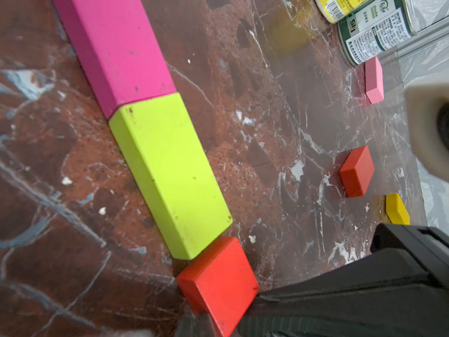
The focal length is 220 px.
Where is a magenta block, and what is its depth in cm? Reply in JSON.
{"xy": [119, 48], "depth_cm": 8.1}
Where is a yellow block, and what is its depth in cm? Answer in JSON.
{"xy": [396, 208], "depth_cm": 30.5}
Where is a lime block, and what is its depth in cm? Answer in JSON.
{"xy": [171, 172], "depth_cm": 8.7}
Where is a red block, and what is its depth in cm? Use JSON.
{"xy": [219, 286], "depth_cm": 9.5}
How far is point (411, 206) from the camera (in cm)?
43.2
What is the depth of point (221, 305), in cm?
9.4
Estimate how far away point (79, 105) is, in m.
0.08
